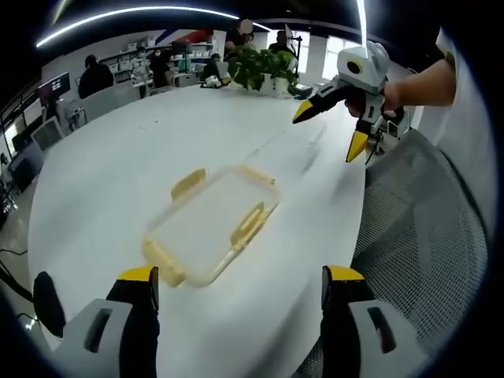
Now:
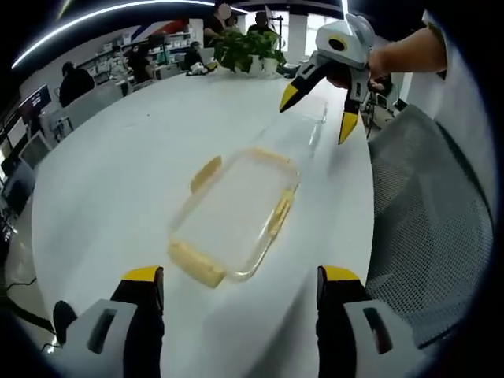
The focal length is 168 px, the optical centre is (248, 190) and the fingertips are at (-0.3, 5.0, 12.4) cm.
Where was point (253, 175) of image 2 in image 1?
[235, 191]
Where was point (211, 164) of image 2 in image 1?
[194, 176]
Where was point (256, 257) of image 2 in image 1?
[215, 267]
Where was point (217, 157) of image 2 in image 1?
[201, 170]
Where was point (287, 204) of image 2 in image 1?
[256, 222]
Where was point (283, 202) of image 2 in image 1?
[250, 220]
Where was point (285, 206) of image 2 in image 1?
[254, 224]
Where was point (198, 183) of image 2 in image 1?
[179, 192]
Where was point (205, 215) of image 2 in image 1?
[180, 221]
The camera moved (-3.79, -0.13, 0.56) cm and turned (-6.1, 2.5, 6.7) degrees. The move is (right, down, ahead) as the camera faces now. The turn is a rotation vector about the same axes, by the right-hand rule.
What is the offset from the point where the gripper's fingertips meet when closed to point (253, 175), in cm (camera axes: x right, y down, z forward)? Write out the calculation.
Same point in image 1: (235, 191)
Lens distortion: small
With the camera's turn undone = (235, 191) rotated by (6.1, -2.5, -6.7) degrees = (227, 175)
Parallax in x = 227 − 253 = -26 px
Pixels from centre = 227 − 248 = -21 px
Depth = (focal length × move right − pixels from centre × move ahead) / parallax = (168 × (-3.79) − (-21) × 0.56) / (-26) = (-636.72 − (-11.76)) / (-26) = -624.96 / (-26) = 24.0 cm
Right of the camera = (x − centre x) × depth / focal length = (253 − 248) × 24.0 / 168 = 0.7 cm
Down from the camera = (y − centre y) × depth / focal length = (175 − 190) × 24.0 / 168 = -2.1 cm
From the fingertips = (right, down, depth) − fingertips = (0.7, -2.1, 24.0) − (-0.3, 5.0, 12.4) = (1.0, -7.1, 11.6) cm
Between the fingers? no
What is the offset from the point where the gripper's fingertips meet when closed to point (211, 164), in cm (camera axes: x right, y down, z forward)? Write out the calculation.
Same point in image 1: (194, 176)
Lens distortion: too large to triangulate
Depth by eye ≈ 19.9 cm
Right of the camera ≈ -4.6 cm
Down from the camera ≈ -3.1 cm
From the fingertips = (right, down, depth) − fingertips = (-4.6, -3.1, 19.9) − (-0.3, 5.0, 12.4) = (-4.3, -8.1, 7.5) cm
Between the fingers? no
